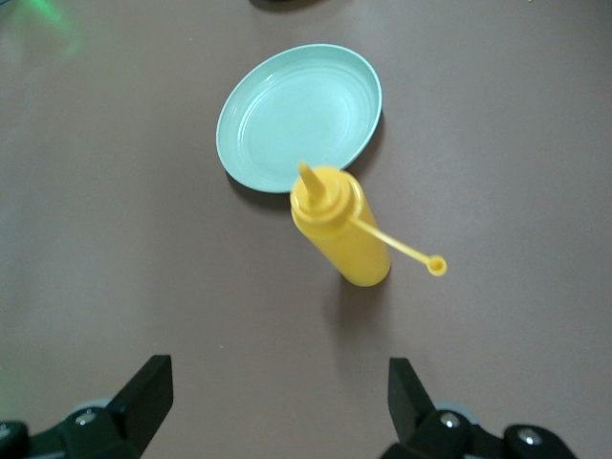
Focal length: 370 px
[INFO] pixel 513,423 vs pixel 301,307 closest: pixel 513,423
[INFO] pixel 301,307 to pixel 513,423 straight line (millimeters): 193
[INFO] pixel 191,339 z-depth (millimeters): 384
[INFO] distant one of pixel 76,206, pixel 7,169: pixel 7,169
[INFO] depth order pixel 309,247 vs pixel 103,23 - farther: pixel 103,23
